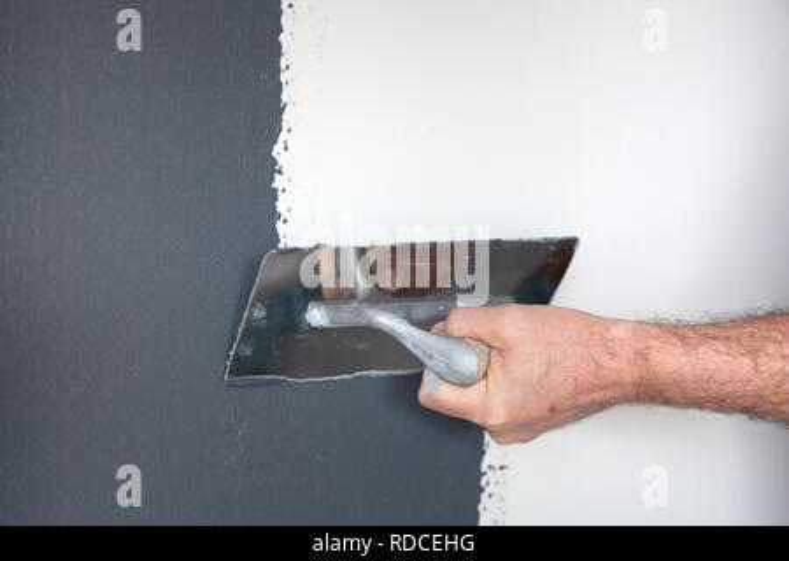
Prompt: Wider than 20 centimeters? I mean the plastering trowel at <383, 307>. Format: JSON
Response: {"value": false}

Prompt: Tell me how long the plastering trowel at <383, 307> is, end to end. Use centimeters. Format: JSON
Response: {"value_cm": 26.8}

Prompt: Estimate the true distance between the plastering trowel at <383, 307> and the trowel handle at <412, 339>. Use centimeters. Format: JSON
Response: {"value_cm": 8.7}

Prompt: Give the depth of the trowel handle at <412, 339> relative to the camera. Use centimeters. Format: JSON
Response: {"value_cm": 90.7}

